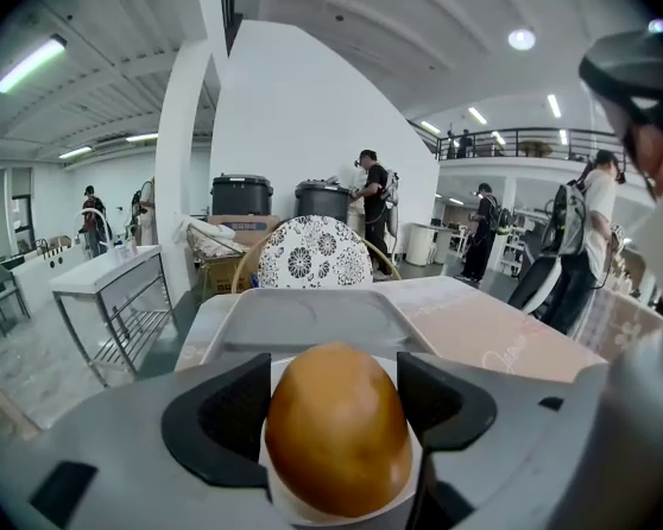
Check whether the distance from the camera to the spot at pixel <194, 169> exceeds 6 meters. No.
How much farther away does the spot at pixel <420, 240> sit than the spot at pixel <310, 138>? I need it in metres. 0.85 meters.
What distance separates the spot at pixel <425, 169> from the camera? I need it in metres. 2.95 meters.
